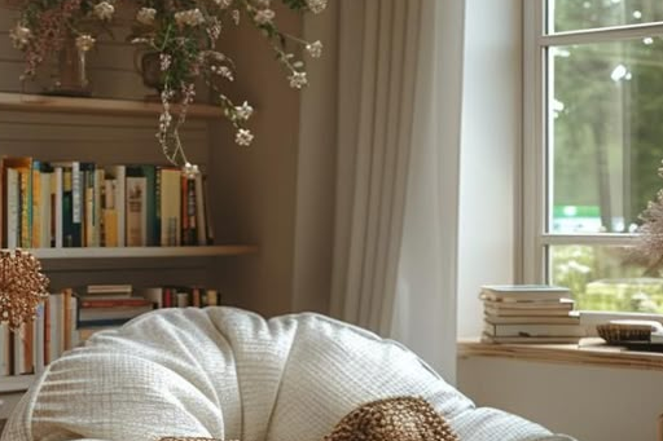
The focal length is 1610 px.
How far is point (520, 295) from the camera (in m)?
3.947
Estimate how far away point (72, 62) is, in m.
4.070
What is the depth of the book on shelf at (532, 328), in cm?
395.3
